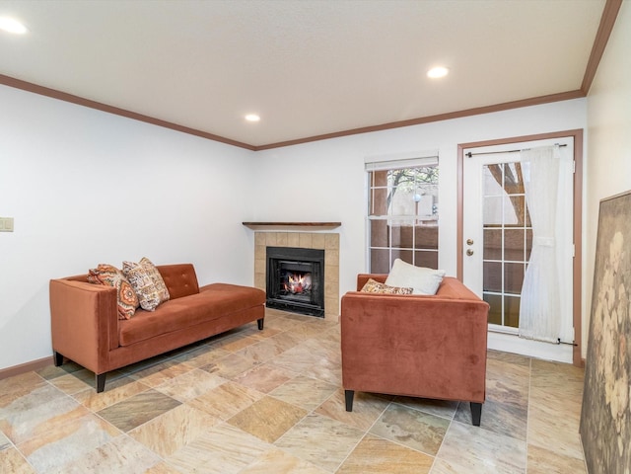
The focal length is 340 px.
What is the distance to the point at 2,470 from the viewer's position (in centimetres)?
170

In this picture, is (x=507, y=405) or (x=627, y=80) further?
(x=507, y=405)

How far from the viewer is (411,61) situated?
2438 mm

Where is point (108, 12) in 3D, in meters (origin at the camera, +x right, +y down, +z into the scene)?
(-1.14, -1.24, 1.88)

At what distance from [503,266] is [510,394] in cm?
131

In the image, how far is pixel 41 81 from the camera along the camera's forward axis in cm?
277

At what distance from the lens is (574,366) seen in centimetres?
298

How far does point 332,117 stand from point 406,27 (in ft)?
5.63

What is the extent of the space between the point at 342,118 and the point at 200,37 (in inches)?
75.7

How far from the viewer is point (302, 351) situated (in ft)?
11.0

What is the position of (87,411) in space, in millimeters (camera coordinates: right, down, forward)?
(-1501, 1145, 2238)

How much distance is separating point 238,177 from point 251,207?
1.69 ft

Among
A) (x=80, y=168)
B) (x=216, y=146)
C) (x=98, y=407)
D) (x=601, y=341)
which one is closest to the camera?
(x=601, y=341)

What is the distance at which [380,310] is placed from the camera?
2.11m

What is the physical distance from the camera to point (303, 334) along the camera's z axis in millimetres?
3857

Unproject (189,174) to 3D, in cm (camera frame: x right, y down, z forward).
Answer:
(-155, -77, 420)

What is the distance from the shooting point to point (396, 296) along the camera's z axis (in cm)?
212

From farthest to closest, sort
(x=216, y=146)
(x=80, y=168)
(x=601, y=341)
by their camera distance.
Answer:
(x=216, y=146) > (x=80, y=168) > (x=601, y=341)

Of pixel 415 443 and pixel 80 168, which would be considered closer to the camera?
pixel 415 443

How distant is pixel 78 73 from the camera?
2631mm

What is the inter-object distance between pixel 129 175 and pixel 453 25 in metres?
3.22

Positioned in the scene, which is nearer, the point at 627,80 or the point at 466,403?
the point at 627,80

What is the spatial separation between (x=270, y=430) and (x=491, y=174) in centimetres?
304
